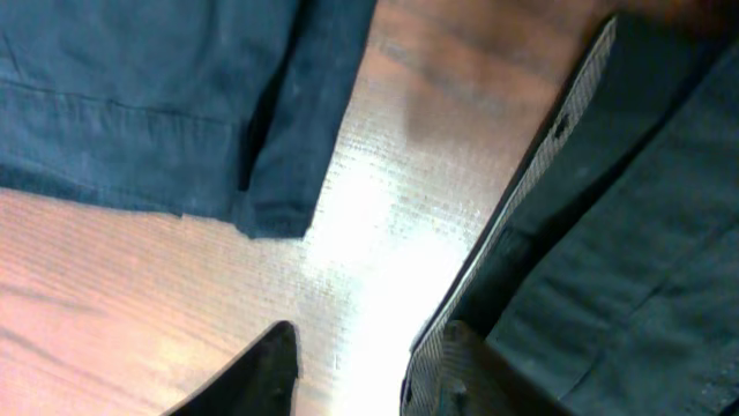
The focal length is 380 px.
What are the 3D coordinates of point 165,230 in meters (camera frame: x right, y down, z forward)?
(-0.109, 0.011, 0.196)

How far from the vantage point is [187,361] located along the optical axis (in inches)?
9.21

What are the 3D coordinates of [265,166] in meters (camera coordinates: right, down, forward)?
(-0.045, -0.017, 0.156)

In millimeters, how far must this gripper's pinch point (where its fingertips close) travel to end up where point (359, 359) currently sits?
120

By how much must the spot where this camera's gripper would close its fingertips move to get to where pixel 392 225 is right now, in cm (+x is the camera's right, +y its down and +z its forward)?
(1.0, -2.6, 7.4)

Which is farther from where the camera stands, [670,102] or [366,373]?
[366,373]

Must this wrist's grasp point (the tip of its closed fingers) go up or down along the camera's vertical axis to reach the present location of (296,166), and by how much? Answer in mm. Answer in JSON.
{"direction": "up", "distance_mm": 51}

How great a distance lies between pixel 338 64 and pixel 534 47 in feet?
0.230

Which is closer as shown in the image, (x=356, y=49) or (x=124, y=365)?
(x=356, y=49)

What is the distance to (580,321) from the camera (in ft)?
0.538

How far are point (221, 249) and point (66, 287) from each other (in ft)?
0.394

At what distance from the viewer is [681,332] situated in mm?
156

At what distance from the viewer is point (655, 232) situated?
14.3cm

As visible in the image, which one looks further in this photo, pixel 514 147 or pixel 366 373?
pixel 366 373

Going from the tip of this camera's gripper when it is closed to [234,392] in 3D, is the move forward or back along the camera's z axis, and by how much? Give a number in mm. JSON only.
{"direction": "back", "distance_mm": 36}

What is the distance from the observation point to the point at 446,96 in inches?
5.64

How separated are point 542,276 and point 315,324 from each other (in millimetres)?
116

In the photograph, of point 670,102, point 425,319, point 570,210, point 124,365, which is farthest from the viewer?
point 124,365

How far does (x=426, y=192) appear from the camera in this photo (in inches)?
6.29

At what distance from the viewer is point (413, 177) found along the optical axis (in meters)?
0.158

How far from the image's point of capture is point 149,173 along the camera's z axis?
0.145m

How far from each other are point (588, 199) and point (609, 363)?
79 millimetres

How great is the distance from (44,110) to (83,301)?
0.145 meters

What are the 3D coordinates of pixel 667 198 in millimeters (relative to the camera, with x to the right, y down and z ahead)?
(110, -4, 139)

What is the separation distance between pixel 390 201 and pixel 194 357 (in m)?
0.166

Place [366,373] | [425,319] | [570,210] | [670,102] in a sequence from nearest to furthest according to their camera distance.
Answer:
[670,102] < [570,210] < [425,319] < [366,373]

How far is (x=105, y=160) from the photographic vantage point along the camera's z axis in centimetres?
14.5
